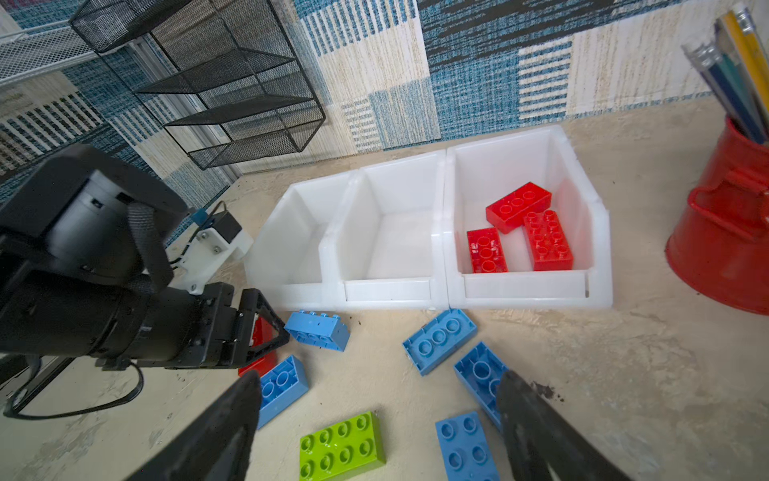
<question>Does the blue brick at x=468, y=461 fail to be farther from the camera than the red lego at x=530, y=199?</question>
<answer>Yes</answer>
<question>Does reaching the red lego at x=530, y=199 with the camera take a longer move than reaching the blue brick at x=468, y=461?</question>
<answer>Yes</answer>
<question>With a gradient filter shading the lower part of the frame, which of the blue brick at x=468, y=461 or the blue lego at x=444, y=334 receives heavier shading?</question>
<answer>The blue brick</answer>
